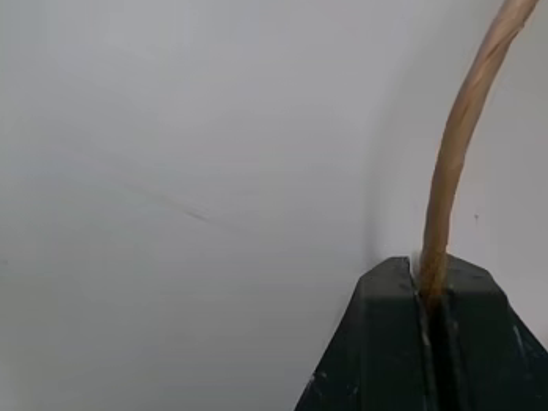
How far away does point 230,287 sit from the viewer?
0.324ft

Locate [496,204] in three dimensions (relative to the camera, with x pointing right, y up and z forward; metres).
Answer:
(0.038, 0.000, 0.102)

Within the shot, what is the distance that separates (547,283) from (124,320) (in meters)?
0.07

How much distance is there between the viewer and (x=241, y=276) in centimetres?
9.9

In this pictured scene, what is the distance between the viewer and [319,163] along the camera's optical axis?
4.02 inches

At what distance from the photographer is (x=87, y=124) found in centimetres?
10.1

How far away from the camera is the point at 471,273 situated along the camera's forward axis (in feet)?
0.26

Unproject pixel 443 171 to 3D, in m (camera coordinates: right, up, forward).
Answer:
(0.023, 0.005, 0.082)

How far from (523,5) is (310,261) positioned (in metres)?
0.05

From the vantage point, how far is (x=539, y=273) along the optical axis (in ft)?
0.33

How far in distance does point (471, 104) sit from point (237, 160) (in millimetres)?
39

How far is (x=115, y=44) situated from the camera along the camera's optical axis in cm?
10.3

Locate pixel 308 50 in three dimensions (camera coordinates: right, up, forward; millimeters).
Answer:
(6, 26, 105)

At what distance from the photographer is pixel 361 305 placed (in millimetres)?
77

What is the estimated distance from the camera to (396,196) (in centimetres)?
10.2

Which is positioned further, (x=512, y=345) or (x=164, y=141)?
(x=164, y=141)

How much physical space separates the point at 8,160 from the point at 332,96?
0.05m

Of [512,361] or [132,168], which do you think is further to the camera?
[132,168]

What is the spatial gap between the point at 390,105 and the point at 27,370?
0.230 ft

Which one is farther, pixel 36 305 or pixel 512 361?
pixel 36 305
